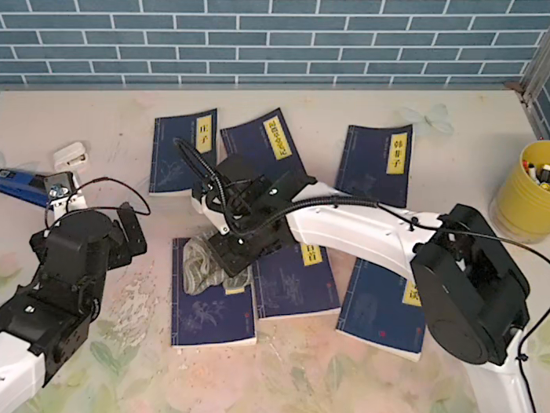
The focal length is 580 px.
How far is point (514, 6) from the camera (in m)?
1.119
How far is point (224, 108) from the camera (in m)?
1.185
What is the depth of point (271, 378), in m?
0.856
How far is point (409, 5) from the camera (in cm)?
110.9
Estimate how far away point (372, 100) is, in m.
1.235
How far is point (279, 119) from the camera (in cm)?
113.4
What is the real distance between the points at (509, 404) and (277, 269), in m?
0.424
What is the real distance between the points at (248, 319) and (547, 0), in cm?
82.6
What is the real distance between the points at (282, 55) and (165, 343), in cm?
62.3
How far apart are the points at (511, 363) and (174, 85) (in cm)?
89.1
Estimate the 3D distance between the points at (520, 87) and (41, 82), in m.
1.046
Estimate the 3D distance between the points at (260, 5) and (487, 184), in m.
0.550
